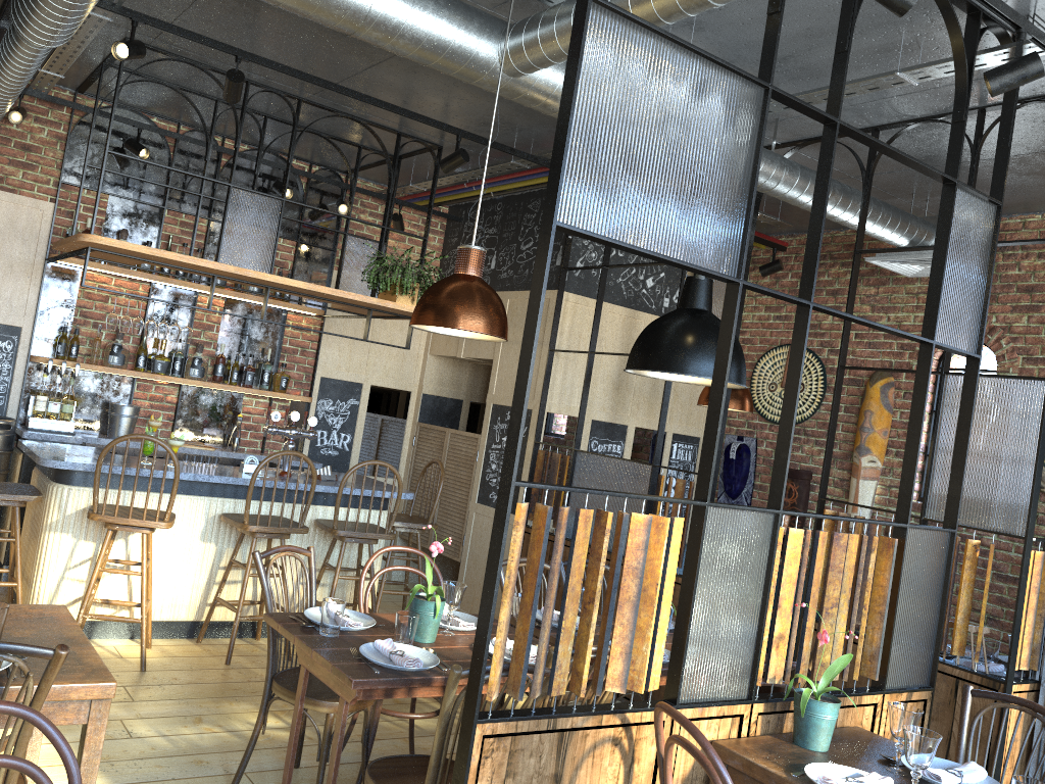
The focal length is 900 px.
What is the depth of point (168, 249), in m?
6.545
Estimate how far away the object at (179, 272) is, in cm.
665.0
